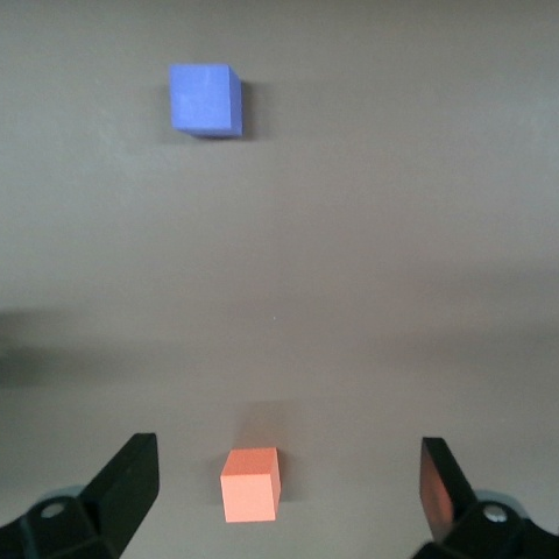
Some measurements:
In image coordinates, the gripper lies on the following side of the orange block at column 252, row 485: right.
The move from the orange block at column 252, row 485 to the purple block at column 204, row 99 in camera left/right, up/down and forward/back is 1.3 inches to the left, 16.6 inches up and 3.5 inches back.
